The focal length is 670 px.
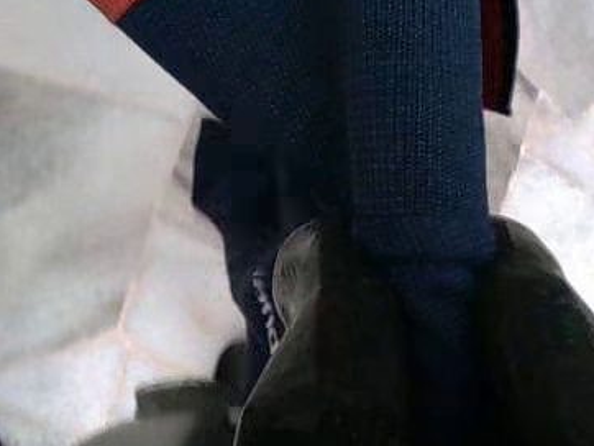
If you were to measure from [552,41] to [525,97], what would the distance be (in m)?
0.063

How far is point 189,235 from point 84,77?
0.616ft

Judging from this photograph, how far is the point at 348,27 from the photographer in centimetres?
8.3

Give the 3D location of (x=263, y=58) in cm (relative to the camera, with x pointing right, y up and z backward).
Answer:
(-0.5, 2.6, -10.6)

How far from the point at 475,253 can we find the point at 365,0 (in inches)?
1.30

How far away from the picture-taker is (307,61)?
10.1 cm

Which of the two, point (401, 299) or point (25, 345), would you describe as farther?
point (25, 345)

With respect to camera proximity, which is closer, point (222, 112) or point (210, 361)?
point (222, 112)

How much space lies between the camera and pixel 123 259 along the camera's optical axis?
0.629 meters

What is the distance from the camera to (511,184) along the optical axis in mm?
643

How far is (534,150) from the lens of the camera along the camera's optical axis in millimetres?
647

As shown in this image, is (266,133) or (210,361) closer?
(266,133)

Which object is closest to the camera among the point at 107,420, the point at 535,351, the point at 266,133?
the point at 535,351

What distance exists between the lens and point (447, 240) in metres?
0.075

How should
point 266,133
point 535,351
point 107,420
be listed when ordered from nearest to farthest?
point 535,351 < point 266,133 < point 107,420

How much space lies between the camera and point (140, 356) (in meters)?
0.616

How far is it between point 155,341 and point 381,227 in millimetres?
570

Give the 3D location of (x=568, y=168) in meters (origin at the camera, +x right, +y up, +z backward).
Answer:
(0.267, 0.053, -0.645)

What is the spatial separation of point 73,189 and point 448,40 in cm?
60.8

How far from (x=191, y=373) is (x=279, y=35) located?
54.7 cm

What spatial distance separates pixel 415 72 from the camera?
78 mm

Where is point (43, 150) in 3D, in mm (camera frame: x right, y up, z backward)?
(-245, 70, -648)

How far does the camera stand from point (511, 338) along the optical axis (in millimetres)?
64
